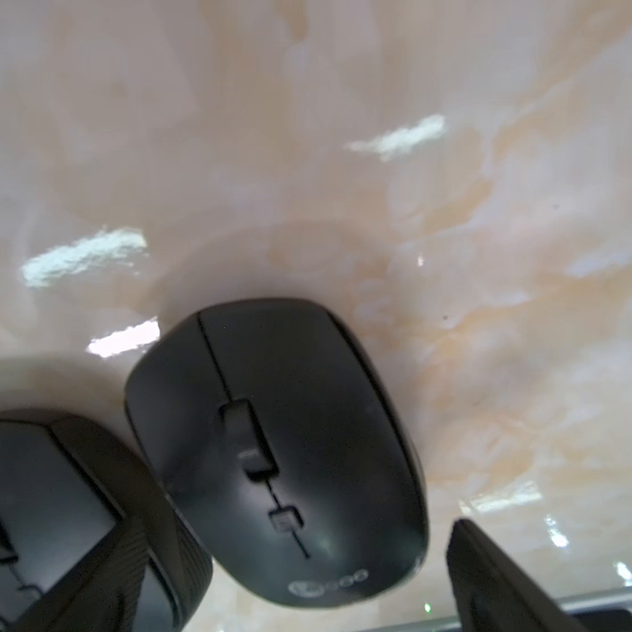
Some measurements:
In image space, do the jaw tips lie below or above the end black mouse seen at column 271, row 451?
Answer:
In the picture, the jaw tips are below the end black mouse seen at column 271, row 451.
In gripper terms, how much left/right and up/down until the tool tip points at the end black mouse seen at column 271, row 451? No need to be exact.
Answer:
Shift 1 cm left and 3 cm up.
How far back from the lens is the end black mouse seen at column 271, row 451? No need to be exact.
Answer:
Its depth is about 8 cm.
